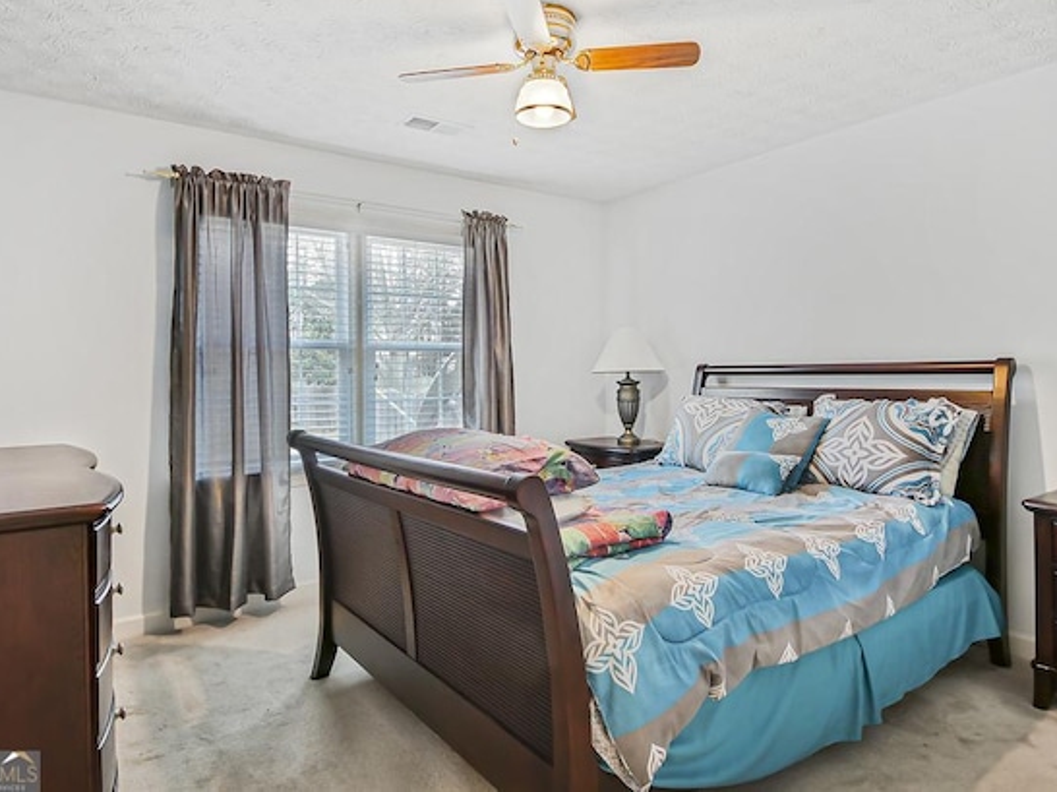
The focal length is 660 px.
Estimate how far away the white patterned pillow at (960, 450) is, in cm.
281.4
